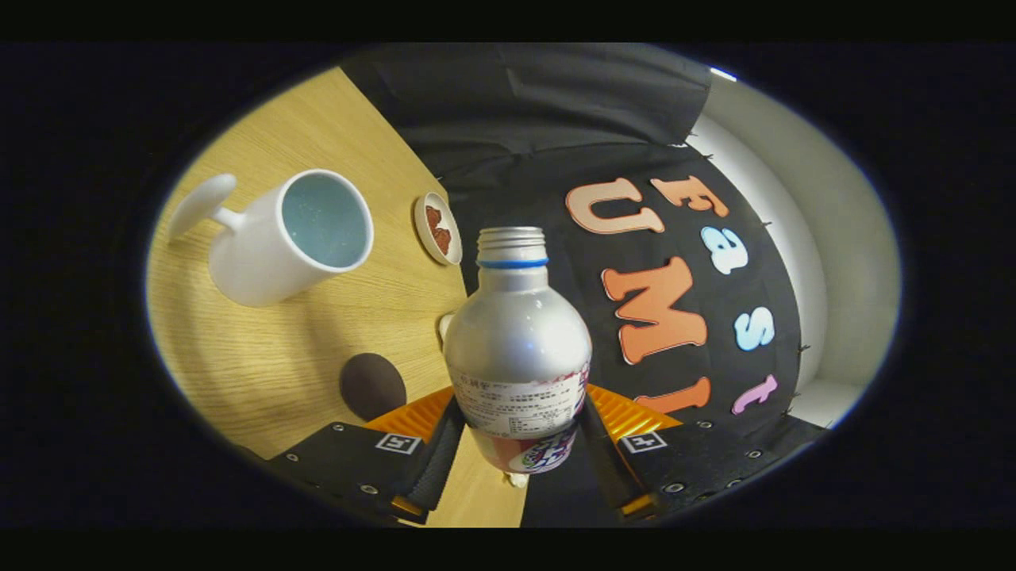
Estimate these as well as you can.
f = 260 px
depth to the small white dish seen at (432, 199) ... 50.6 cm.
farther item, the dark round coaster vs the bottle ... The dark round coaster.
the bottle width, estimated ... 6.2 cm.
